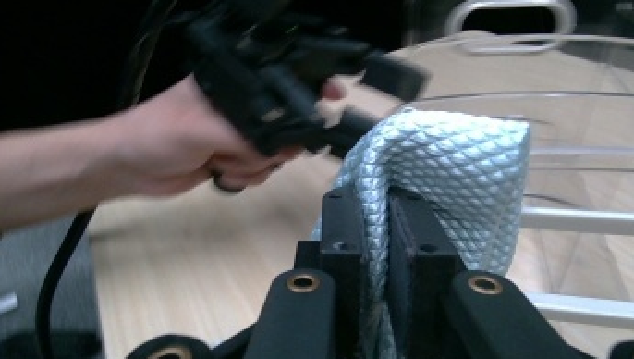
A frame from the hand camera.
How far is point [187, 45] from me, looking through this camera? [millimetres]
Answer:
199
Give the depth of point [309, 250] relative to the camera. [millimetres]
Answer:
87
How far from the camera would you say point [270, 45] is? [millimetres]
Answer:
213
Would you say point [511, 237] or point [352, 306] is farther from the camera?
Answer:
point [511, 237]
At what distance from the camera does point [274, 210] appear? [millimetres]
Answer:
326
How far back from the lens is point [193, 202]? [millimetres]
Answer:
346
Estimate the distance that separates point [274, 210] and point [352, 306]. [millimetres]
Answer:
255
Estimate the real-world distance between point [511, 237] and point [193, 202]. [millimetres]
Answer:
290
